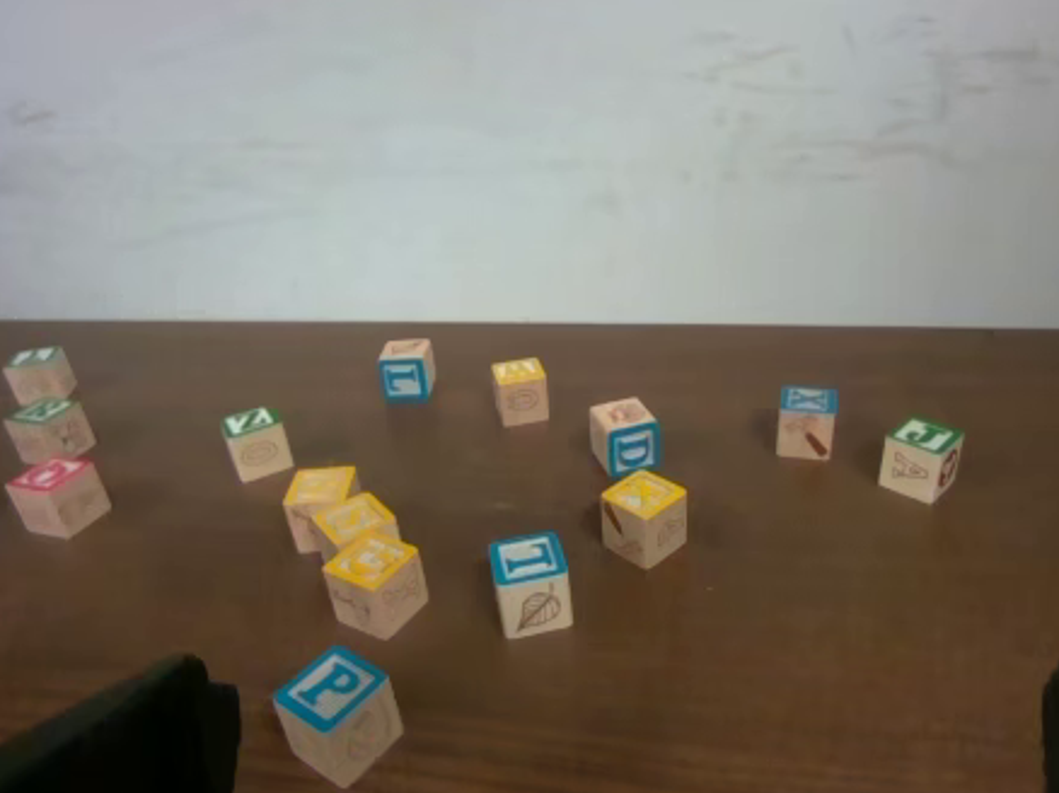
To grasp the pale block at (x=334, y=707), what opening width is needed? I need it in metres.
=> Approximately 0.042 m
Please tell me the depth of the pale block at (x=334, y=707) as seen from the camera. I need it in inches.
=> Approximately 10.6 in
